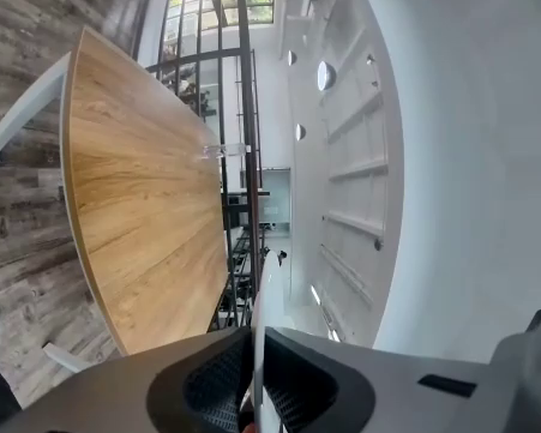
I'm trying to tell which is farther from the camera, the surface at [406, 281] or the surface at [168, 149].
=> the surface at [406, 281]
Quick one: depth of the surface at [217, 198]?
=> 1.06 m
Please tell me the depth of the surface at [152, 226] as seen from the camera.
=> 0.41 m
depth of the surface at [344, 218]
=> 4.73 m
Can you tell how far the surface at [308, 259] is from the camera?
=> 6.31 m
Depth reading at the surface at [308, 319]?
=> 5.21 m
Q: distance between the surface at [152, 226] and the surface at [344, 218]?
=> 4.89 m
